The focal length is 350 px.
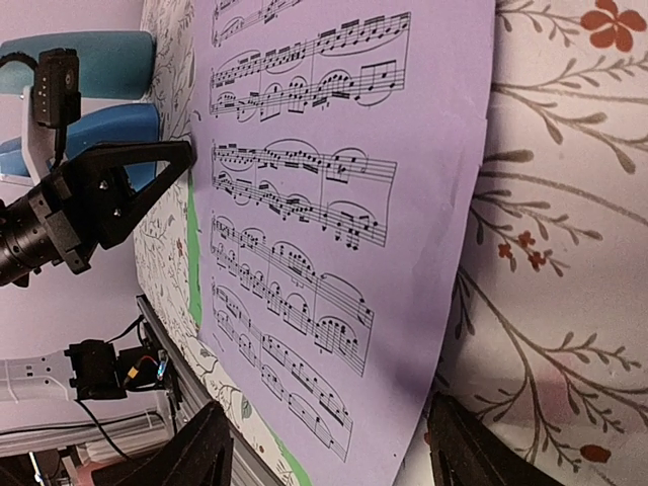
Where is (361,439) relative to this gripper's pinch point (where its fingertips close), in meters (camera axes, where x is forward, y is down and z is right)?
(0.027, 0.026, 0.013)

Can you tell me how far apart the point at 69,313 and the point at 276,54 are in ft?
2.28

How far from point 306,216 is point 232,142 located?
0.08 metres

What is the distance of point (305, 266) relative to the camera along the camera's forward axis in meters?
0.14

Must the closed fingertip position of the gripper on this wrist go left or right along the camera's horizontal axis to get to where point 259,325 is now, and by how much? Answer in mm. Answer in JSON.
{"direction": "left", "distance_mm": 37}

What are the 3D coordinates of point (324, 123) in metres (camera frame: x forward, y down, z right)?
(0.120, -0.043, -0.001)

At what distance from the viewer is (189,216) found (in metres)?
0.26

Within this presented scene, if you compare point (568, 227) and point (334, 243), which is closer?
point (568, 227)

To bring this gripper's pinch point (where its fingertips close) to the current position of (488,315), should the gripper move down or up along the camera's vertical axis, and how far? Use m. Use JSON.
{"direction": "up", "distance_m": 0.033}

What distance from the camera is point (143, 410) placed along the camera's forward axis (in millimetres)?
669

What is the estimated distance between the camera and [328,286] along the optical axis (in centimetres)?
12.7

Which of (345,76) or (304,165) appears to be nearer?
(345,76)

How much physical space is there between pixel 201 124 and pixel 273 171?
108 millimetres

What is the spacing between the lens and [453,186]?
0.275 ft

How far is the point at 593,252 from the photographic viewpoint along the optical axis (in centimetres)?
5.9

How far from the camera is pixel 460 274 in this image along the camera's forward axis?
3.44 inches

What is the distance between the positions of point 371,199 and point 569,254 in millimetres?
61

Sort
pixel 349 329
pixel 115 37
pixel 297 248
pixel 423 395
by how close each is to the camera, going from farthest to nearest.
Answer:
1. pixel 115 37
2. pixel 297 248
3. pixel 349 329
4. pixel 423 395

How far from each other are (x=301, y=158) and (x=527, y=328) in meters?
0.10

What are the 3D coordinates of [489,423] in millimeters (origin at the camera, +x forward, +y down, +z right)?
(81, 52, 47)

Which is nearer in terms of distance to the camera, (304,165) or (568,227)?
(568,227)

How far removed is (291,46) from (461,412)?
14.8 centimetres

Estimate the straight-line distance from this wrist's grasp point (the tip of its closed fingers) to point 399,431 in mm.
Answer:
30

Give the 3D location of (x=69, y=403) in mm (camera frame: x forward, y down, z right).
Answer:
(551, 355, -561)

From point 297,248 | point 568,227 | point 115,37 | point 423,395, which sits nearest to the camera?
point 568,227

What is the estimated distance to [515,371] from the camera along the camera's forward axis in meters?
0.07

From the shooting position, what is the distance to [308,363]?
144 millimetres
